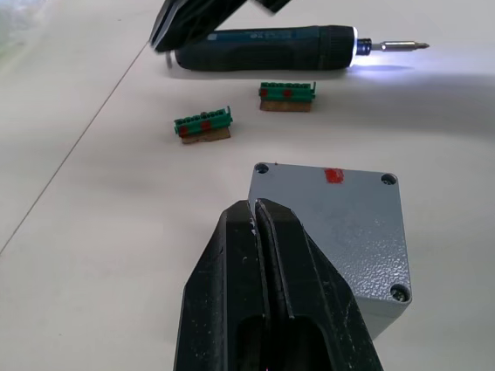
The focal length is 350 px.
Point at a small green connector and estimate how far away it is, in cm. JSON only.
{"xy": [204, 122], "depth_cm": 29.0}
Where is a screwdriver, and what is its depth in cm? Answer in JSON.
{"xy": [315, 48], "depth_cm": 31.5}
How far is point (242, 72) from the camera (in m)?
0.349
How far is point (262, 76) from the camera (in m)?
0.343
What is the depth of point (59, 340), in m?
0.204
